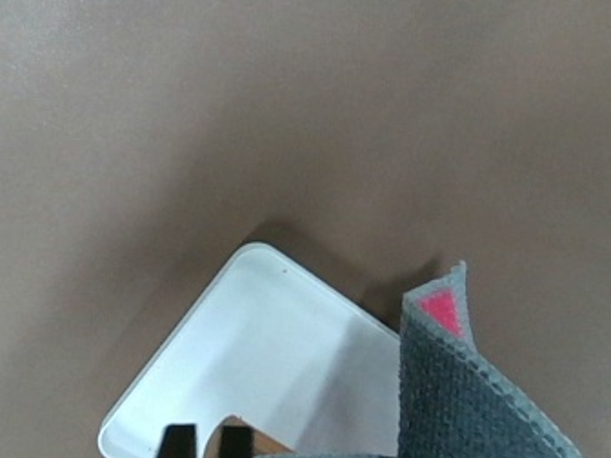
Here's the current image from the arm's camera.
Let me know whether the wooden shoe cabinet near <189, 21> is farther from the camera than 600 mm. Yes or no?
Wooden shoe cabinet not visible.

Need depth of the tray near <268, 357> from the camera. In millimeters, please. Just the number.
277

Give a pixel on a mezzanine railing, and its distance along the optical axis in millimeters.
Mezzanine railing not found.

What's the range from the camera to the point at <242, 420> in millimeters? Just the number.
283

